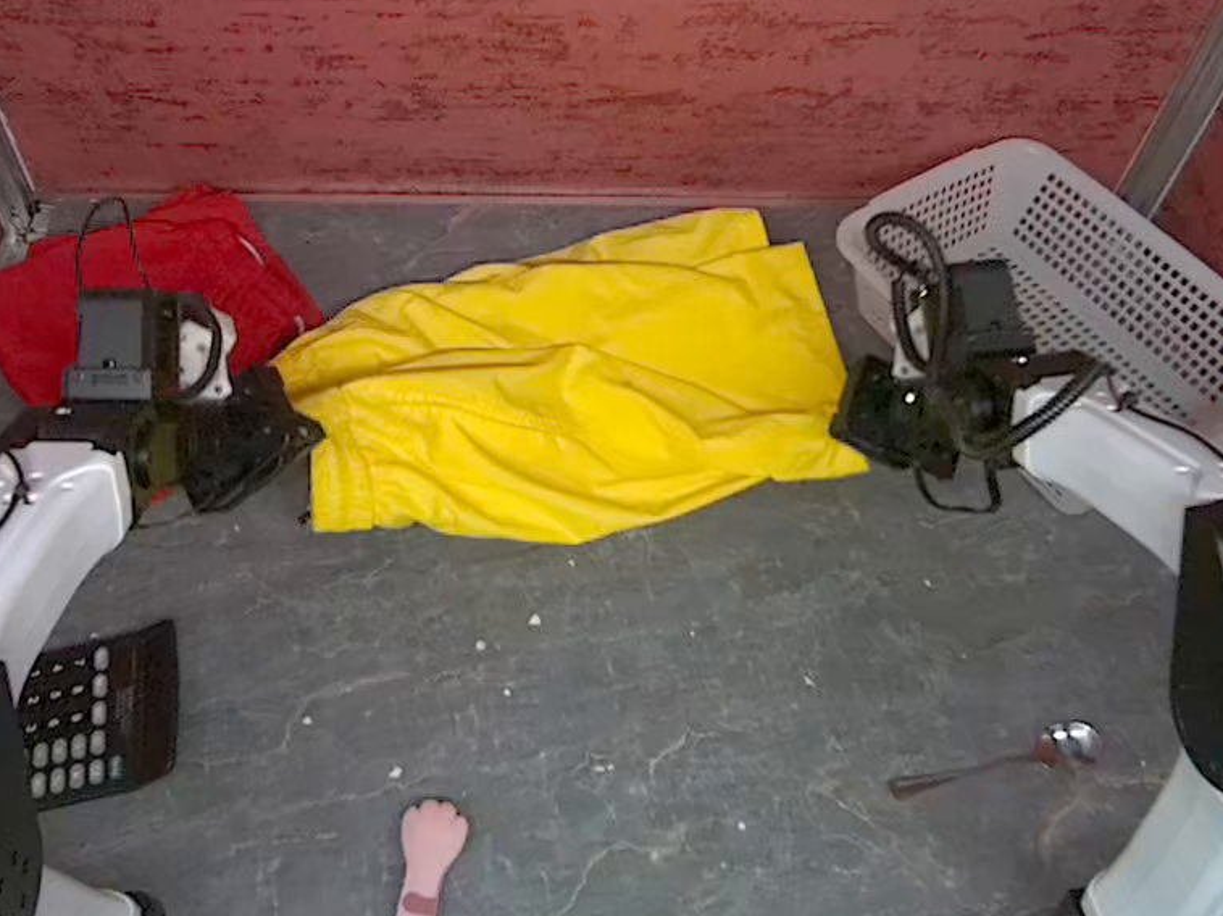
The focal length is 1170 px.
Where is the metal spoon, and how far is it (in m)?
(1065, 745), 0.854 m
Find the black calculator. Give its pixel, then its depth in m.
(133, 713), 0.860 m
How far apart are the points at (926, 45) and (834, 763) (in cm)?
66.1
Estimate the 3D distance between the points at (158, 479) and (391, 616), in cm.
32.9
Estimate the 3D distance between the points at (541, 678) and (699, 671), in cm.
12.4
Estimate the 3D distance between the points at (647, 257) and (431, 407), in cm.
31.9
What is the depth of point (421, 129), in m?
1.192
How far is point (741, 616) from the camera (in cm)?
94.9
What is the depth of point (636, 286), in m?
1.092
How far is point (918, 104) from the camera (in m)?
1.174
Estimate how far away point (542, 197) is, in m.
1.275
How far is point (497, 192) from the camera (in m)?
1.271
